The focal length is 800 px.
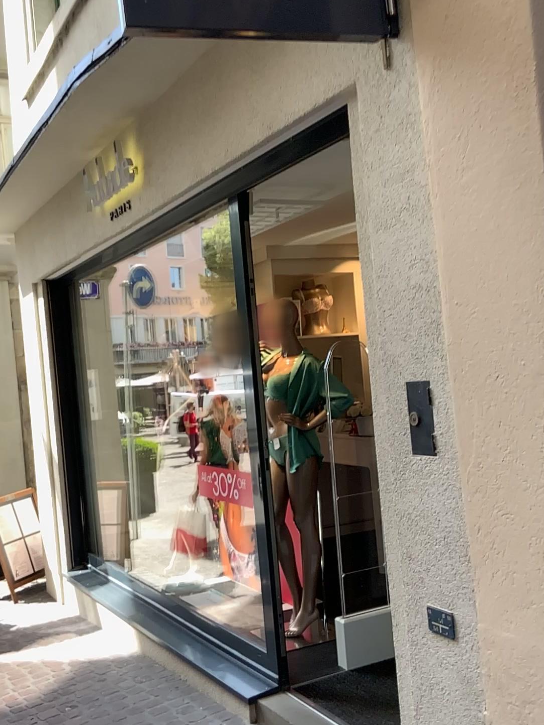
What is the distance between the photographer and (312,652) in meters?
3.77

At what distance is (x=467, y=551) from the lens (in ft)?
6.97

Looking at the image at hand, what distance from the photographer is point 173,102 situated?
3.62 m

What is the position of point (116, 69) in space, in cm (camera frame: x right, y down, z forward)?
(-62, -118, 322)

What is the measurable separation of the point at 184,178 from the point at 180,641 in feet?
8.30

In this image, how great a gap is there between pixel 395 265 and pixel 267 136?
903 mm

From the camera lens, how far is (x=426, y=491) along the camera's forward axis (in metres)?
2.27

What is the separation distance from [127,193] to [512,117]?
8.38 feet

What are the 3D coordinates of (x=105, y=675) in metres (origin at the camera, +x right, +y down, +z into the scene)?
(-0.88, 1.66, 4.21)

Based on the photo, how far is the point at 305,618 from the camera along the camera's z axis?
414cm

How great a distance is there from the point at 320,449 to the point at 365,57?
224cm

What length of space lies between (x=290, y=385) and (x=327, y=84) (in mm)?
1835

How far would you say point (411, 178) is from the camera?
7.26ft

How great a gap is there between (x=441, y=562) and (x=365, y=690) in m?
1.43

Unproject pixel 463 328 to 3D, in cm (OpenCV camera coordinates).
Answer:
(48, -8, 204)

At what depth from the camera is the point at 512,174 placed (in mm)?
1849

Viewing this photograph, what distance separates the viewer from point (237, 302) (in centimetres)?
363

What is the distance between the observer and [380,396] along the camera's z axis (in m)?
2.42
